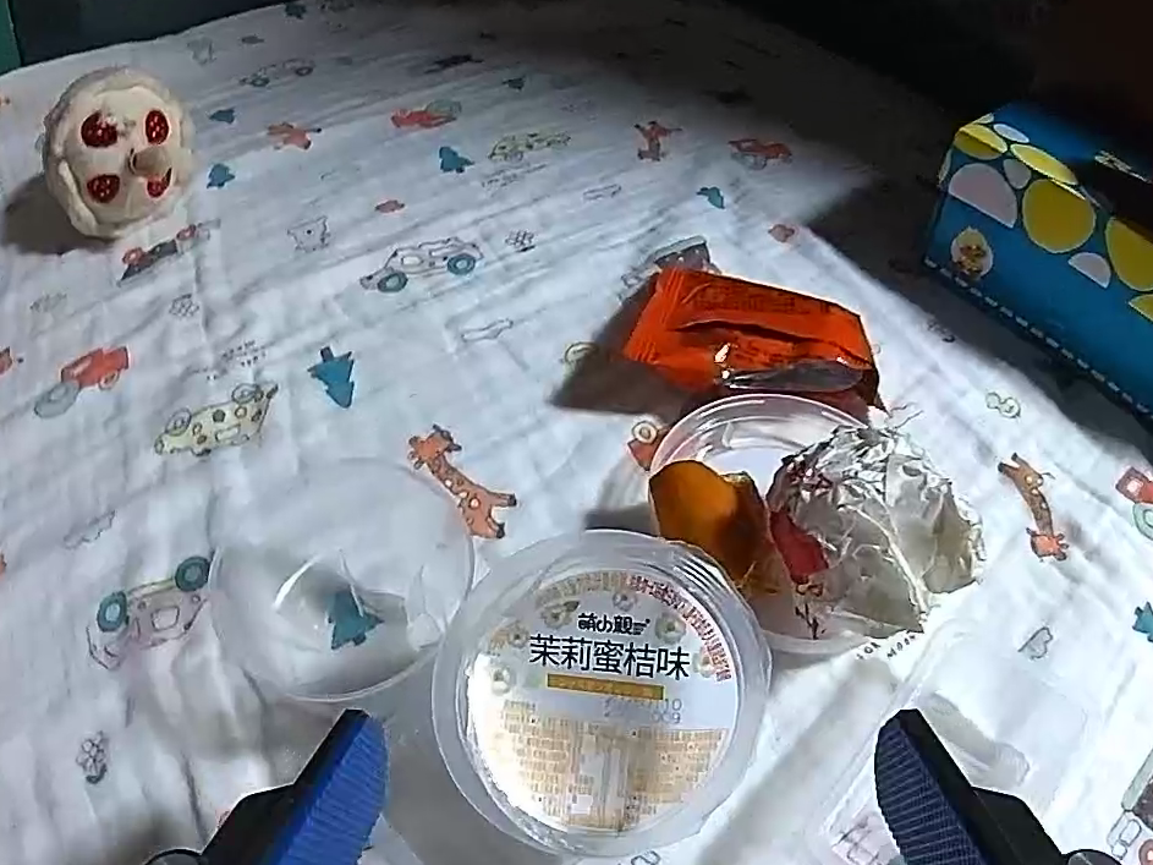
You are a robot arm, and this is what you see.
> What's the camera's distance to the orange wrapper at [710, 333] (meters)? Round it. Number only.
0.26
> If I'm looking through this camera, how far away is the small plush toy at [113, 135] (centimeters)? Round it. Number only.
26
